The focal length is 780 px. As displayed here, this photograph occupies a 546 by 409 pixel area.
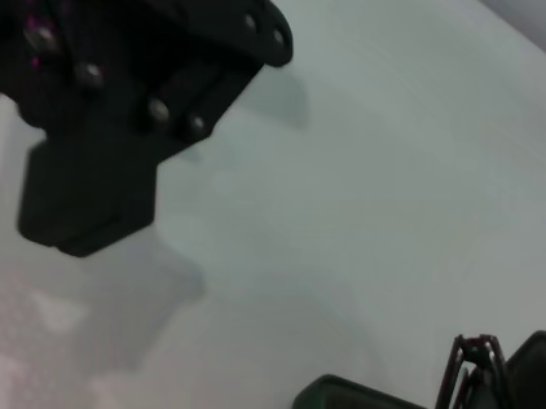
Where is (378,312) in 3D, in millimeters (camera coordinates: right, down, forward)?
(42, 43, 309)

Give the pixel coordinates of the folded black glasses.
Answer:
(476,399)

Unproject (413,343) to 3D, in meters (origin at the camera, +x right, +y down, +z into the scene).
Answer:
(0.056, 0.055, 0.311)

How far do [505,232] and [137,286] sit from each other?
0.776 feet

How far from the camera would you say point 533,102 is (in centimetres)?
55.6

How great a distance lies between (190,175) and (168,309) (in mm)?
60

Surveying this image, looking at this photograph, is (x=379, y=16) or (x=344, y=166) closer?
(x=344, y=166)

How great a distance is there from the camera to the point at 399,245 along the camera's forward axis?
34.4 cm

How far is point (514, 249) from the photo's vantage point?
409mm

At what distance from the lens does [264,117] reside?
1.103 ft

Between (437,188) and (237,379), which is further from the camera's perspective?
(437,188)

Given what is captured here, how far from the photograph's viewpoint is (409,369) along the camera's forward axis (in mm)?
300

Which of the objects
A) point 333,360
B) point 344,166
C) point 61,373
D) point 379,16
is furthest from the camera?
point 379,16

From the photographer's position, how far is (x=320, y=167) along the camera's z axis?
340mm

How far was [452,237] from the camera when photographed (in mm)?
376

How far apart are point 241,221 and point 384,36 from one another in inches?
8.50

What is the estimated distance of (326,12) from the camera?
43.1 cm

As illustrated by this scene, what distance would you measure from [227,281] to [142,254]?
0.031 m
